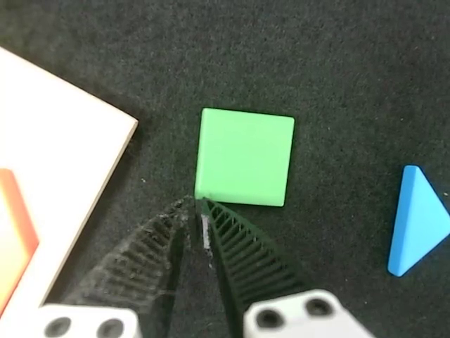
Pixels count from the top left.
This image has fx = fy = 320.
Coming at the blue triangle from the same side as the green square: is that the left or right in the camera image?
Left
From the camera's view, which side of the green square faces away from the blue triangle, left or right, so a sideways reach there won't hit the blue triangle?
Left
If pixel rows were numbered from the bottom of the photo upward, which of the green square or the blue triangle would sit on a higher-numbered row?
The green square
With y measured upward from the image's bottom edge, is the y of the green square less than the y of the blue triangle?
No
